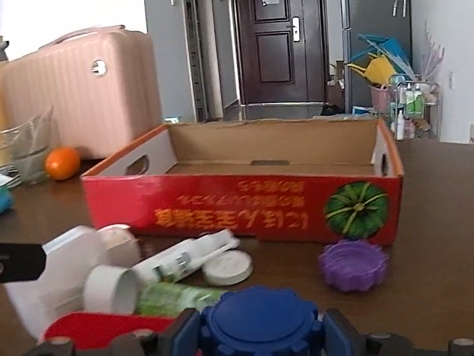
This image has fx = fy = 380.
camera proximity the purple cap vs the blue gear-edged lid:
The blue gear-edged lid
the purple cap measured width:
2.1 inches
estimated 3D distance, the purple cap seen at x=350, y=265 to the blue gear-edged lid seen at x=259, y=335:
7.4 inches
